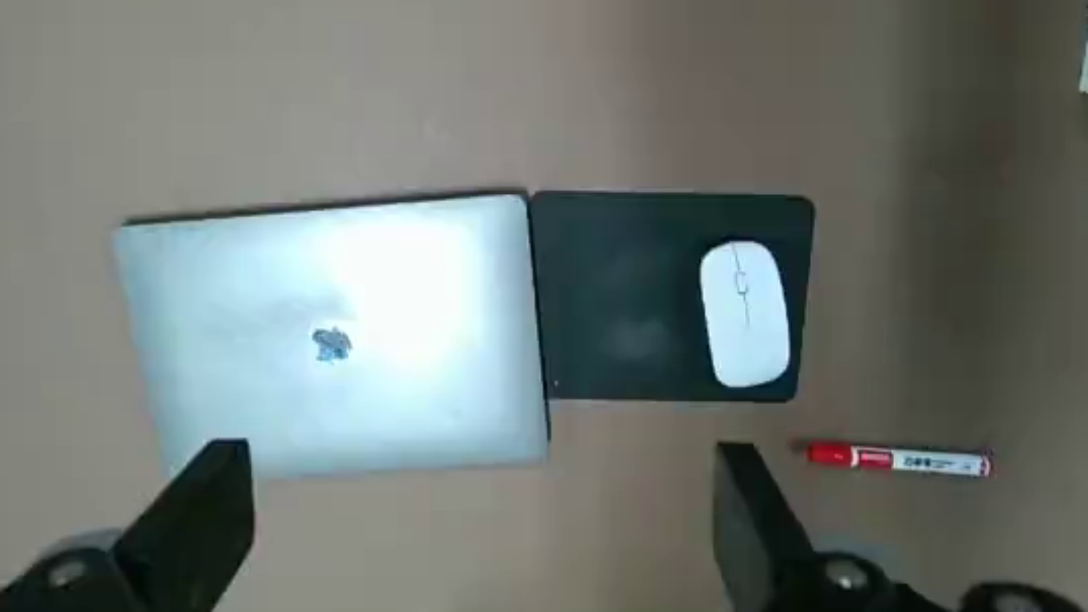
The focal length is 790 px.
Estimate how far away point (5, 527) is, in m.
0.642
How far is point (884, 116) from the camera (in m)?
0.560
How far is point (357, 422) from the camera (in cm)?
60.8
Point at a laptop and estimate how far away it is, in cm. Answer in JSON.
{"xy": [357, 339], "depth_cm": 59.3}
